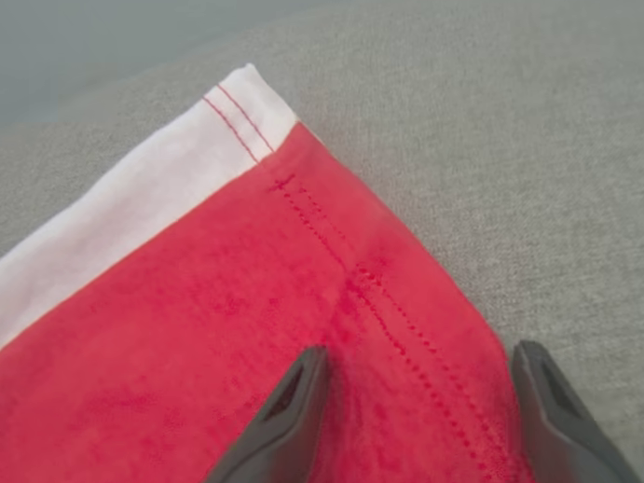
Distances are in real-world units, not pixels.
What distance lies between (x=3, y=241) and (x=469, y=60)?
0.581 feet

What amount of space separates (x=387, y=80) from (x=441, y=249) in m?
0.07

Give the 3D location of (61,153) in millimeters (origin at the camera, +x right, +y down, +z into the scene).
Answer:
(-105, -34, 221)

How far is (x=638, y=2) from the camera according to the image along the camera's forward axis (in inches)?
4.81

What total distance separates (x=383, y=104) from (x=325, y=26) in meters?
0.06

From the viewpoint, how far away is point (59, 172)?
0.691 ft

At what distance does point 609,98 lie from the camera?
0.11 metres

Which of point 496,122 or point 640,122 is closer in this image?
point 640,122

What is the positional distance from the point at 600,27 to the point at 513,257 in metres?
0.08

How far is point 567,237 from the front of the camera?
0.09 m

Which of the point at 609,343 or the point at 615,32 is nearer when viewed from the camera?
the point at 609,343

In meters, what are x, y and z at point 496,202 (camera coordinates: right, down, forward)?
(0.041, -0.010, 0.106)

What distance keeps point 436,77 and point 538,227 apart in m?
0.06

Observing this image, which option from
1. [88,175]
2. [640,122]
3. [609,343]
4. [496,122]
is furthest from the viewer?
[88,175]

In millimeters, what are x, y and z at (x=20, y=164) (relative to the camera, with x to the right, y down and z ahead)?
(-128, -31, 233)

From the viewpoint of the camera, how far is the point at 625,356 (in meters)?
0.07

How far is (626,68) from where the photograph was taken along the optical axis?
111mm

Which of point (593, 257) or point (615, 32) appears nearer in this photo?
point (593, 257)

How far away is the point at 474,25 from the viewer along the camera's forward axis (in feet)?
0.48

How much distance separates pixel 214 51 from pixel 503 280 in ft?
0.55

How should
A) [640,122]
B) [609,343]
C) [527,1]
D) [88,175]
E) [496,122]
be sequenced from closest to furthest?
[609,343], [640,122], [496,122], [527,1], [88,175]

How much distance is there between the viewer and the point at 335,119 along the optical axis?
151 millimetres

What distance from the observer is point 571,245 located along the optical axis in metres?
0.09
